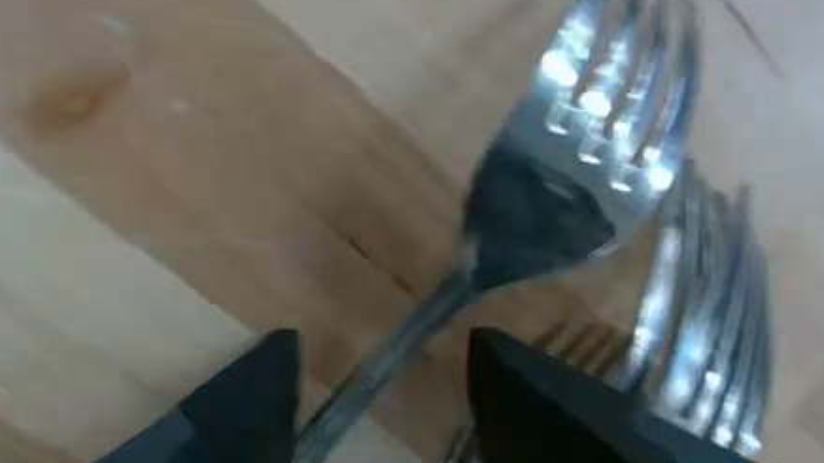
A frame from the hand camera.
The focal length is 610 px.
### If a crop box centered on the utensil handle located at (344, 405) were slid until it was centered on the silverware located at (584, 155), would it slide right or left?
Right

### Dragging the silverware located at (584, 155) to the left in the image: away from the centre or toward the centre?
Toward the centre

### Sweeping your gaze down the frame from its upper edge, which would you notice first, the silverware located at (584, 155) or the utensil handle located at (344, 405)?
The silverware

### Reading the picture downward from its upper edge, which comes last, the silverware located at (584, 155) or the utensil handle located at (344, 405)?
The utensil handle

